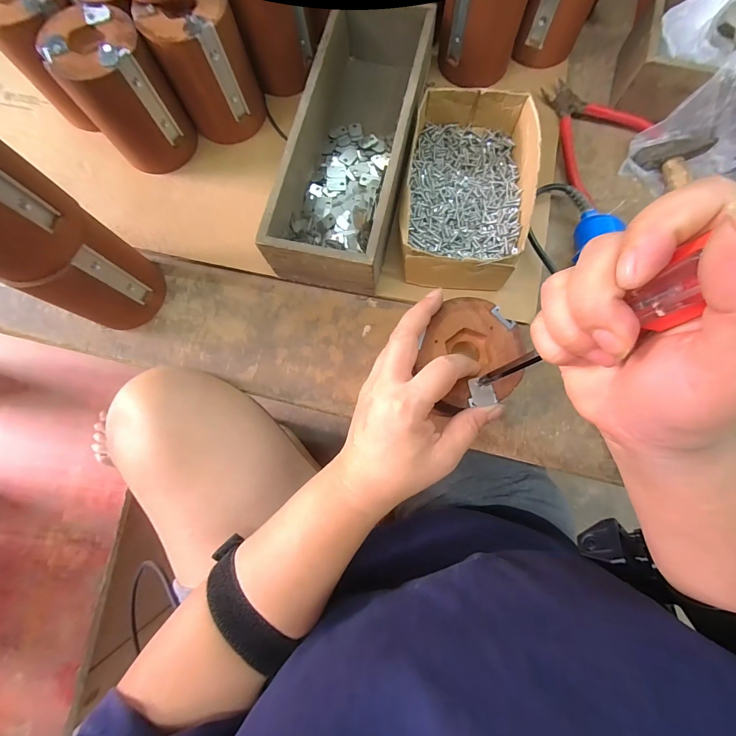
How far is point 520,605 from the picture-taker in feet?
0.55

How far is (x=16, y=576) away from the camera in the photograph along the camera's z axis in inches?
21.04

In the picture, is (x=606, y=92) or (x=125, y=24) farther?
(x=606, y=92)

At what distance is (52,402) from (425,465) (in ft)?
2.17

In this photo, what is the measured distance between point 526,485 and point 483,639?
0.26 metres

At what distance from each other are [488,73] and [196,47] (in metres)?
0.29

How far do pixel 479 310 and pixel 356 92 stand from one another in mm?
314

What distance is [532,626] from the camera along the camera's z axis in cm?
15.6

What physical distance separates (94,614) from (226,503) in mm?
459

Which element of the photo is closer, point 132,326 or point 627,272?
point 627,272

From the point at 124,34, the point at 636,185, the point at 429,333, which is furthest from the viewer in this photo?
the point at 636,185

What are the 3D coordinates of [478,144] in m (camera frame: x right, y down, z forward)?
(0.117, -0.235, 0.353)

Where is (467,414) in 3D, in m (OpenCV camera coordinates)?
(0.065, 0.031, 0.220)

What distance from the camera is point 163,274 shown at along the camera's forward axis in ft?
1.19

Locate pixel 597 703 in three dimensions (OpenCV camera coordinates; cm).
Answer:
(8.6, 12.5, 12.5)

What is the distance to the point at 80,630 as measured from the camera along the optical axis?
51.6 centimetres

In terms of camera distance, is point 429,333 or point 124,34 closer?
point 429,333

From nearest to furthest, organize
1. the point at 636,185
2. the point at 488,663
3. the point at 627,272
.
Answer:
the point at 627,272 < the point at 488,663 < the point at 636,185

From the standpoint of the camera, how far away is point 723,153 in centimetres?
34.4

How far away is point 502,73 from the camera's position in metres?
0.38

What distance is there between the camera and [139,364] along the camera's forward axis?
13.62 inches

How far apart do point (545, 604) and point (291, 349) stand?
0.909ft

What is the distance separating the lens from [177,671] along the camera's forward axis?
19.4cm
